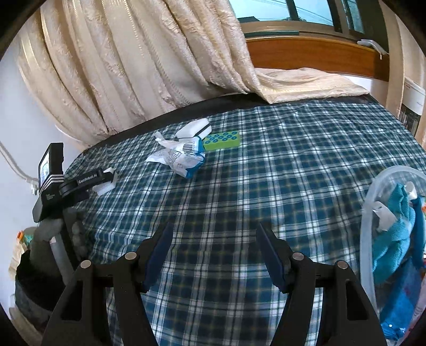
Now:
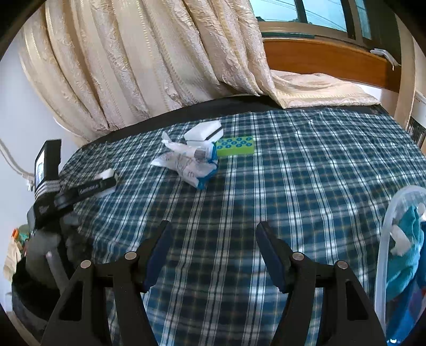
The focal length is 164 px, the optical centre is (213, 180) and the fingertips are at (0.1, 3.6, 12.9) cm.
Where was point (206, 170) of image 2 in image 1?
[194, 162]
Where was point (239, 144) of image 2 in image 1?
[225, 138]
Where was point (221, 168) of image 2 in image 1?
[209, 160]
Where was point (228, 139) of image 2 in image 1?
[215, 134]
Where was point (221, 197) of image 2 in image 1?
[208, 185]
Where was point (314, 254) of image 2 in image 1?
[295, 233]
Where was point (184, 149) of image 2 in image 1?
[175, 144]
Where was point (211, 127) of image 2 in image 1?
[199, 125]
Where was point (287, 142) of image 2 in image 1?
[271, 133]
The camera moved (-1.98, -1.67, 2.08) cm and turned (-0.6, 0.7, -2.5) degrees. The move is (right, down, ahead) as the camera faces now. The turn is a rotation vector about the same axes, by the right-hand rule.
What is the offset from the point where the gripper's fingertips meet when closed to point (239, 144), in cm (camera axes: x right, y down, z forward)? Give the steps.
Same point in image 1: (225, 138)
Lens distortion: small
Corrected for the turn = (225, 138) rotated by (0.6, -0.7, 2.5) degrees = (225, 137)
Shift in x = 225 - 239 = -14 px
Pixels from centre = 225 - 213 = 12 px
Depth = (focal length × move right - pixels from centre × move ahead) / shift = (164 × (-1.98) - 12 × 2.08) / (-14) = (-324.72 - 24.96) / (-14) = -349.68 / (-14) = 25.0 cm
Right of the camera = (x - centre x) × depth / focal length = (239 - 213) × 25.0 / 164 = 4.0 cm
Down from the camera = (y - centre y) × depth / focal length = (144 - 180) × 25.0 / 164 = -5.5 cm
From the fingertips = (right, down, depth) - fingertips = (4.0, -5.5, 25.0) - (0.1, 3.6, 12.9) = (3.9, -9.1, 12.1) cm
Would the fingertips close on that exact spot? no
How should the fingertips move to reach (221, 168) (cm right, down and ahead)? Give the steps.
Same point in image 1: (209, 160)
Lens distortion: small
Corrected for the turn = (209, 160) rotated by (0.6, -0.7, 2.5) degrees = (208, 158)
Shift in x = 208 - 221 = -13 px
Pixels from centre = 208 - 213 = -5 px
Depth = (focal length × move right - pixels from centre × move ahead) / shift = (164 × (-1.98) - (-5) × 2.08) / (-13) = (-324.72 - (-10.4)) / (-13) = -314.32 / (-13) = 24.2 cm
Right of the camera = (x - centre x) × depth / focal length = (221 - 213) × 24.2 / 164 = 1.2 cm
Down from the camera = (y - centre y) × depth / focal length = (168 - 180) × 24.2 / 164 = -1.8 cm
From the fingertips = (right, down, depth) - fingertips = (1.2, -1.8, 24.2) - (0.1, 3.6, 12.9) = (1.1, -5.4, 11.3) cm
Would the fingertips close on that exact spot? no
